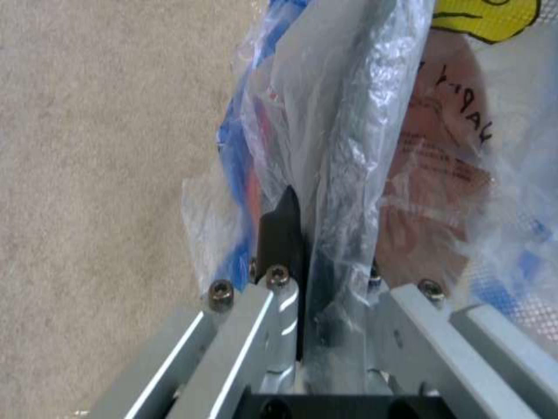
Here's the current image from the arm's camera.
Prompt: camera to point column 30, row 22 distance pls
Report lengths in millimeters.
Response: 331

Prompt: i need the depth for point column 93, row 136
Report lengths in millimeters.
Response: 359

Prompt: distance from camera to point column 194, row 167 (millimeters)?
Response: 403

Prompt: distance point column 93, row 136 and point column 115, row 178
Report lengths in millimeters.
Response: 46

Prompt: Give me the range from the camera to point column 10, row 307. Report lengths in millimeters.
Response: 336

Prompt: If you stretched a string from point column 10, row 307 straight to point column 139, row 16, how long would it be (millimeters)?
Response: 313

